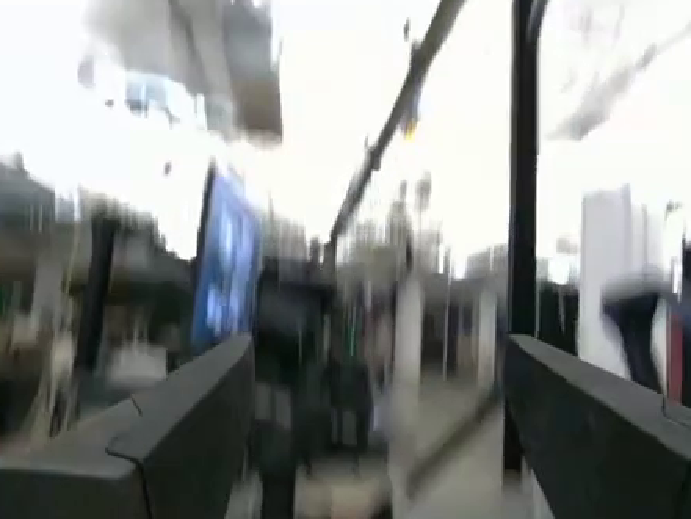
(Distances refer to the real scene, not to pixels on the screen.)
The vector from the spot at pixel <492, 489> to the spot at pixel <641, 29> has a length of 299 cm.
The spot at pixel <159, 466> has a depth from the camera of 6 cm.
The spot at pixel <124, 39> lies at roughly 328 cm from the camera.
